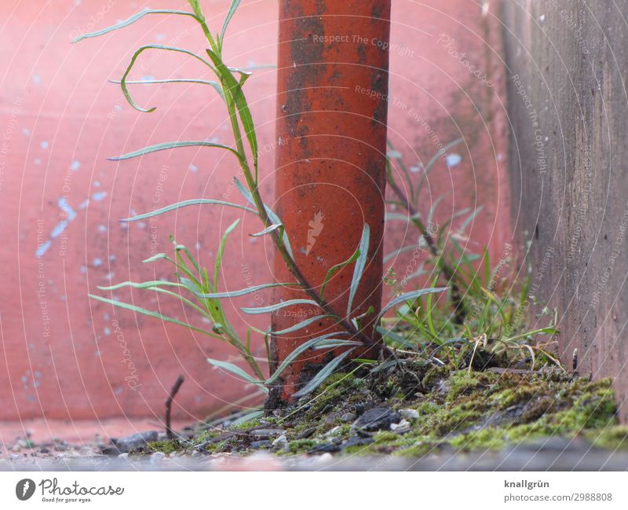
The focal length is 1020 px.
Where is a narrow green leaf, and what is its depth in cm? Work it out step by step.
Position in the image: (186, 204)
Endpoints: (120, 220), (253, 209)
Size in pixels = √((253 - 120)² + (220 - 209)²) = 133 px
Actual size ≈ 7.2 cm
Distance from the camera = focal length · actual size / size in pixels = 1020 · 7.2 / 133 = 55.2 cm
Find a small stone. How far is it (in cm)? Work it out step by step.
Position in the image: (377, 419)
Endpoints: (353, 423), (400, 415)
Size in pixels = √((400 - 353)² + (423 - 415)²) = 48 px
Actual size ≈ 2.5 cm
Distance from the camera = focal length · actual size / size in pixels = 1020 · 2.5 / 48 = 53.1 cm
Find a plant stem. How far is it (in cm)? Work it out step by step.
Position in the image: (432, 251)
Endpoints: (388, 174), (464, 320)
Size in pixels = √((464 - 388)² + (320 - 174)²) = 165 px
Actual size ≈ 12.4 cm
Distance from the camera = focal length · actual size / size in pixels = 1020 · 12.4 / 165 = 76.7 cm
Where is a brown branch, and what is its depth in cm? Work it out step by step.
Position in the image: (169, 406)
Endpoints: (167, 437), (179, 376)
Size in pixels = √((179 - 167)² + (437 - 376)²) = 62 px
Actual size ≈ 4.3 cm
Distance from the camera = focal length · actual size / size in pixels = 1020 · 4.3 / 62 = 70.7 cm
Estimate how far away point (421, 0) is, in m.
0.849
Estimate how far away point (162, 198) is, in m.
0.796
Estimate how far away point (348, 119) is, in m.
0.577
